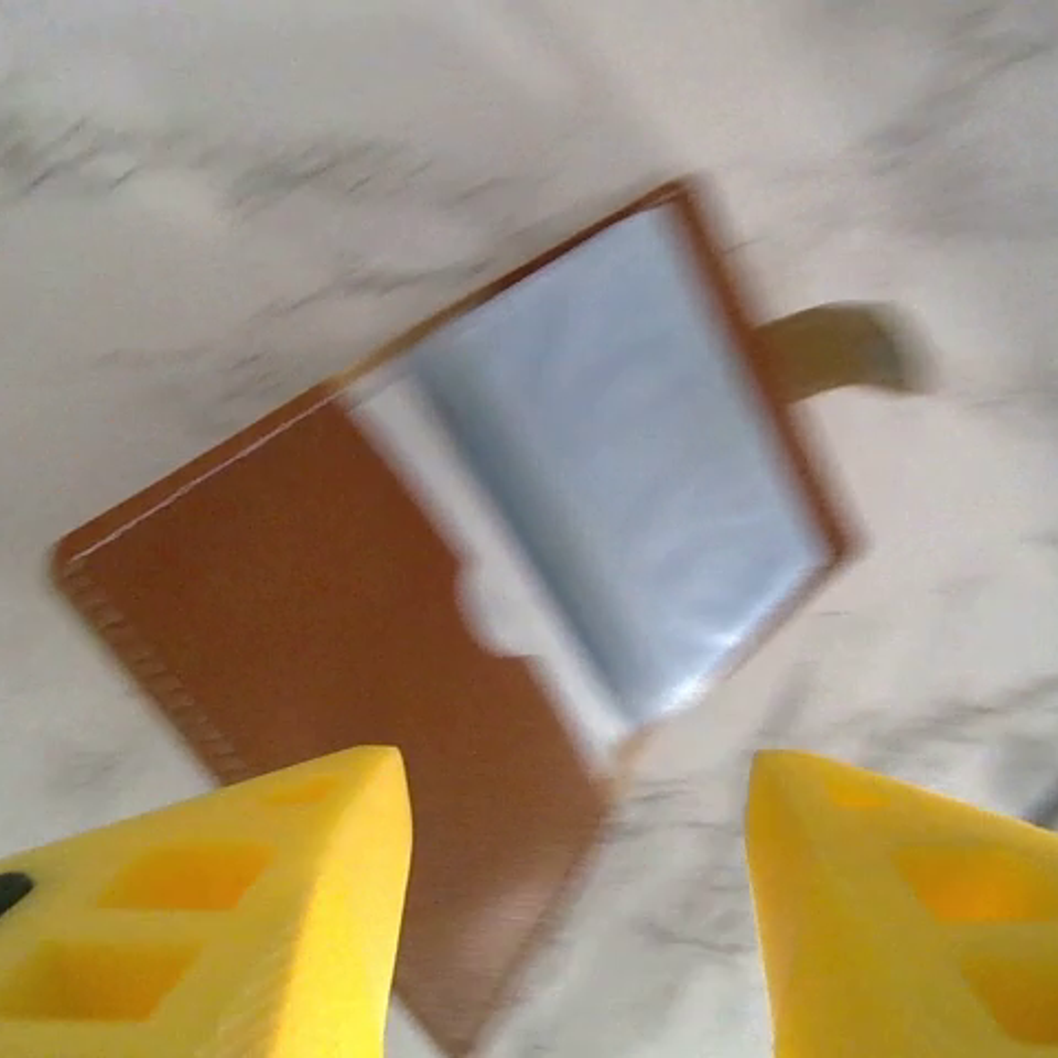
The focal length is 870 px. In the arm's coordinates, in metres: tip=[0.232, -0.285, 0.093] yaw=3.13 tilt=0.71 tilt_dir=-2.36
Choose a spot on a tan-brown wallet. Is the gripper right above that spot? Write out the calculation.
Tan-brown wallet: at (309, 596)
Where the gripper would land: (373, 671)
Error right in the picture ≈ -0.012 m
Error up in the picture ≈ 0.014 m
Picture right, in the arm's axes = (cos(yaw), sin(yaw)) = (cos(3.13), sin(3.13)) = (-1.000, 0.012)
Picture up, in the arm's axes = (-sin(yaw), cos(yaw)) = (-0.012, -1.000)
Move = error right * picture right + error up * picture up = -0.012 * (-1.000, 0.012) + 0.014 * (-0.012, -1.000) = (0.012, -0.014) m
New position = tip + move = (0.232, -0.285) + (0.012, -0.014) = (0.244, -0.299) m
Length of the move = sqrt(0.012^2 + (-0.014)^2) = 0.018 m
Lined up (within 0.02 m)? 0.018 < 0.02, so yes
